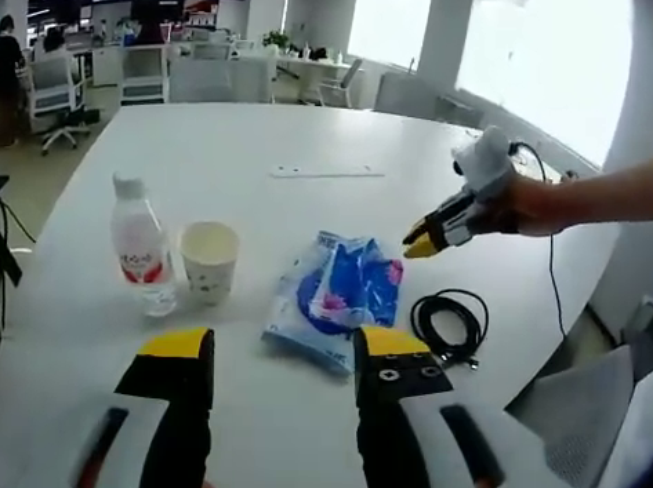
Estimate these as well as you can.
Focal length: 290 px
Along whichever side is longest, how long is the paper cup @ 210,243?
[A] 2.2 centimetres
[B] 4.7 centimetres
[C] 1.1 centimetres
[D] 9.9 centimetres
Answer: D
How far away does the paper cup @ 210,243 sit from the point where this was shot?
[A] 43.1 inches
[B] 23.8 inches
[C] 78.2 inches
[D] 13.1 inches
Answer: D
